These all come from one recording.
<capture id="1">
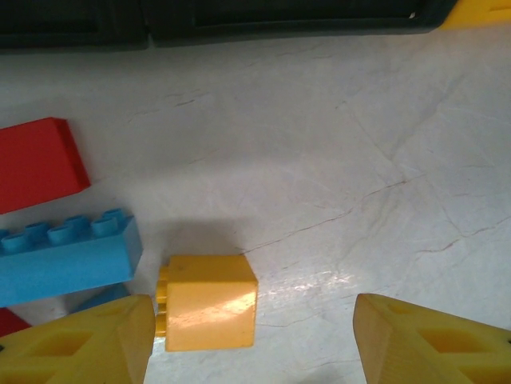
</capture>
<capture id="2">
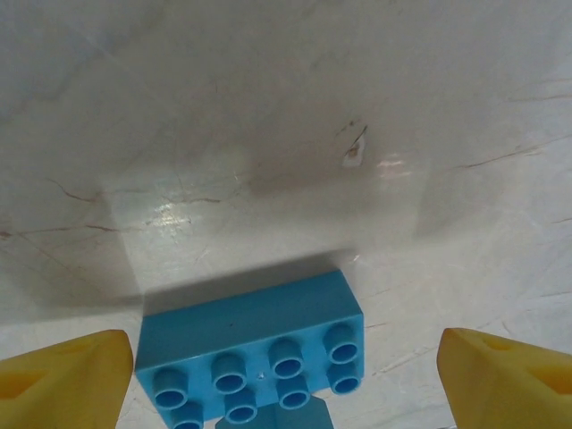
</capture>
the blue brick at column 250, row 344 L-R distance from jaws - left: 0.9 cm
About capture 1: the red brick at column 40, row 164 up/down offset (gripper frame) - up: 2.8 cm
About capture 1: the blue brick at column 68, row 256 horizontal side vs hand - left
